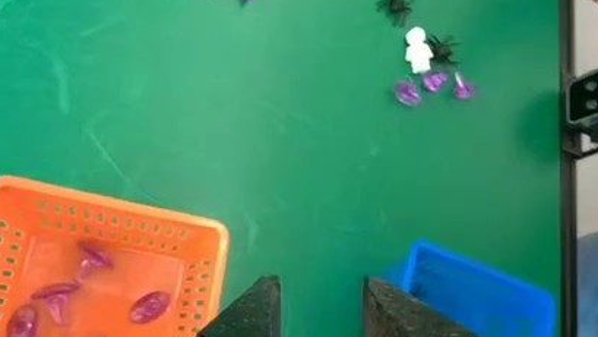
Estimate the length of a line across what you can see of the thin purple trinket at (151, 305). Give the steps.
True size ≈ 2.6 cm
Opposite edges: (130, 319), (170, 295)
Size in pixels = √((170 - 130)² + (319 - 295)²) = 47 px
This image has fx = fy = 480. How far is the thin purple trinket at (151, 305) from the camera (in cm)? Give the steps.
Depth = focal length × true size / size in pixels = 480 × 2.6 / 47 = 26.6 cm
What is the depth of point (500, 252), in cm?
37.2
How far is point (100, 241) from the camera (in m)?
0.264
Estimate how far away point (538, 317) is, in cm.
30.3
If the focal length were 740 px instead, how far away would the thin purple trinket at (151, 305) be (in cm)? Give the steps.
Depth = focal length × true size / size in pixels = 740 × 2.6 / 47 = 40.9 cm
